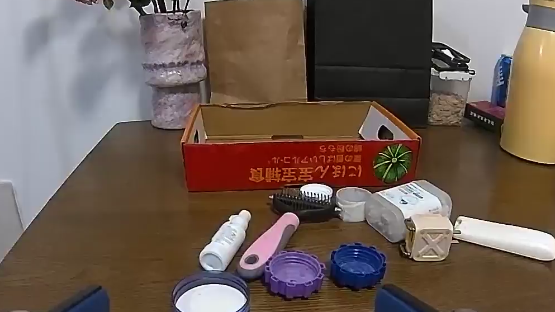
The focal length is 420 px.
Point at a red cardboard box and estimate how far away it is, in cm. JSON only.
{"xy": [302, 162], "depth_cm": 54.9}
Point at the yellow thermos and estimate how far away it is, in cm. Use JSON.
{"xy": [539, 81], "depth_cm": 59.0}
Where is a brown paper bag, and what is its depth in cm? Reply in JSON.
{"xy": [254, 48], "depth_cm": 82.3}
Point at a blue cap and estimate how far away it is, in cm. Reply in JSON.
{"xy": [357, 264], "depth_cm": 38.6}
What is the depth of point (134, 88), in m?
0.921
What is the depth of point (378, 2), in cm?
74.0
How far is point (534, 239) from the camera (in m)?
0.385
